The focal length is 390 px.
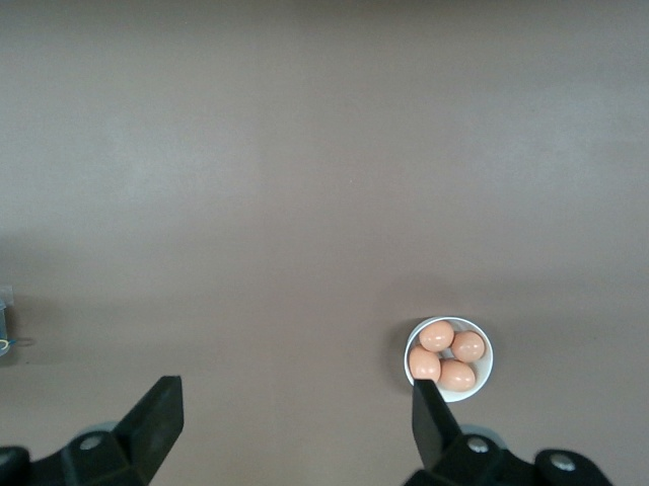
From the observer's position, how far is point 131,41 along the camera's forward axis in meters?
0.531

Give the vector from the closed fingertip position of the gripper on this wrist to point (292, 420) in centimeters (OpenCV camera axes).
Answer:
(-4.0, 20.3, 41.8)

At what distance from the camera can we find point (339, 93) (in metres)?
0.534

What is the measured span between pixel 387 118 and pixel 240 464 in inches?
21.72

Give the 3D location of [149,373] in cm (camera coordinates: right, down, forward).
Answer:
(-26.3, 19.1, 57.8)

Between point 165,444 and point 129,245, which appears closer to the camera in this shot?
point 165,444

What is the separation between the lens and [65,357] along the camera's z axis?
57.9cm

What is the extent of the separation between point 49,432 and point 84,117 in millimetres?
473

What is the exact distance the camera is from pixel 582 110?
53.1 cm

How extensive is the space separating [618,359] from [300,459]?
48.9 cm

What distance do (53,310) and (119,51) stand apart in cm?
38.4

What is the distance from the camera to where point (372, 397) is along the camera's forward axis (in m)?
0.576

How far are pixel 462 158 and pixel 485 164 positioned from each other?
0.032 meters

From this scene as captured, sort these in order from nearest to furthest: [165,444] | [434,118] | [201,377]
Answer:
[165,444] < [434,118] < [201,377]

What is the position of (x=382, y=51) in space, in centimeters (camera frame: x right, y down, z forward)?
(7.6, -26.2, 52.8)

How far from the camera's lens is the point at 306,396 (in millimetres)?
578

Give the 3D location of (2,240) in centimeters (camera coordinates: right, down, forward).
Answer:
(-47.0, -0.6, 56.3)

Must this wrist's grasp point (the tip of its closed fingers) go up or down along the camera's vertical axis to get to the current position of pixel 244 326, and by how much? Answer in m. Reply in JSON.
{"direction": "down", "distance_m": 0.059}

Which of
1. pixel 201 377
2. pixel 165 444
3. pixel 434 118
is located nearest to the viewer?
pixel 165 444

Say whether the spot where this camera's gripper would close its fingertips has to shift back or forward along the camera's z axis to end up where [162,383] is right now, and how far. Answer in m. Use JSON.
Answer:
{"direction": "back", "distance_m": 0.023}

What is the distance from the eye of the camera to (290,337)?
569 millimetres

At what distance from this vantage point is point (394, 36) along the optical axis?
1.725 ft

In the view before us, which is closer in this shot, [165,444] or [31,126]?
[165,444]

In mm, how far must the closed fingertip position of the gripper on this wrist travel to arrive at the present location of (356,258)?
398

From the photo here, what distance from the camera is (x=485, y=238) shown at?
0.551 m

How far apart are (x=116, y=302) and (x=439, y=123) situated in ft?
1.728
